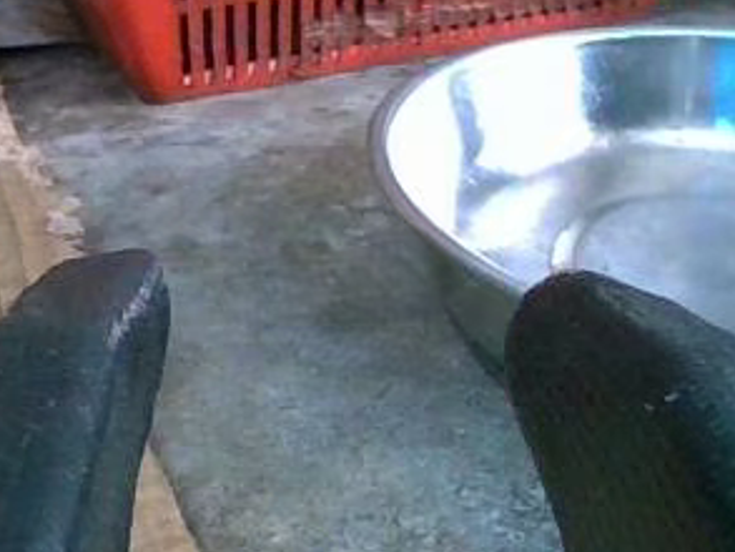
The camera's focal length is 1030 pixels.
**Question:** how far away is point 282,154 from the camera in this shot
In millimetres, please. Digits only.
**Answer:** 352

**Question:** Camera-to-point 359,284 range (millimetres)? Digits only.
**Answer:** 264

**Question:** Measured from the camera, is point 507,141 farther than point 681,425? True or false?
**Answer:** true

